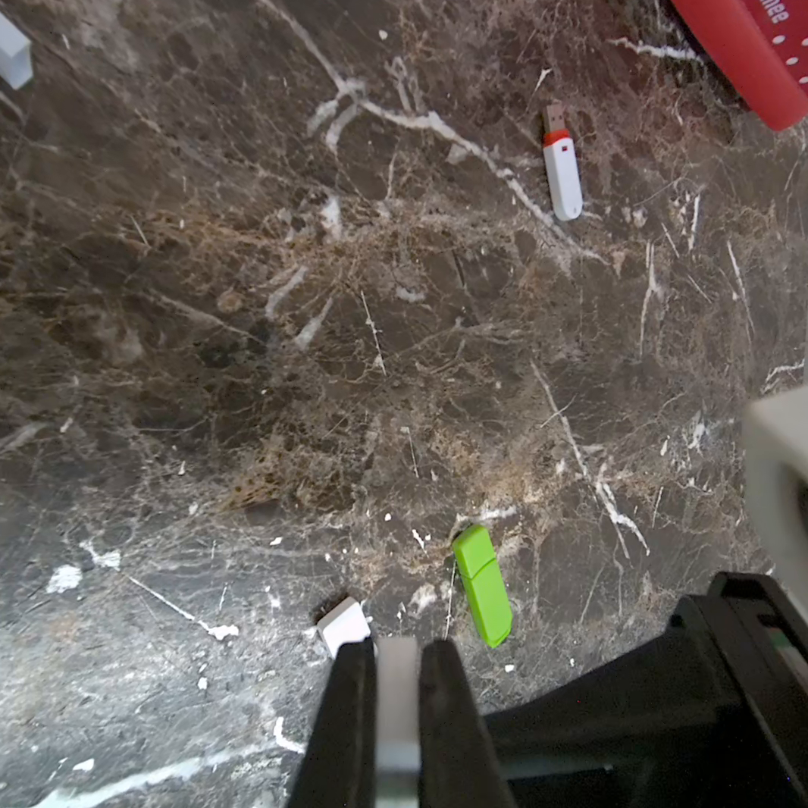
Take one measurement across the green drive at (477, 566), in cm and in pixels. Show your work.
Physical size ~ 6.3 cm
Edges: (465, 523), (500, 644)
Size in pixels = sqrt((500 - 465)**2 + (644 - 523)**2) = 126 px
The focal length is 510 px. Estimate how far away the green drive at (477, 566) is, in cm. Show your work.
Distance from the camera = focal length * physical size / size in pixels = 510 * 6.3 / 126 = 25.5 cm
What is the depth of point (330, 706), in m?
0.076
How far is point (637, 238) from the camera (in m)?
0.326
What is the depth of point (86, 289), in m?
0.156
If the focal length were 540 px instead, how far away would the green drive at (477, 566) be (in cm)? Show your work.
Distance from the camera = focal length * physical size / size in pixels = 540 * 6.3 / 126 = 27.0 cm
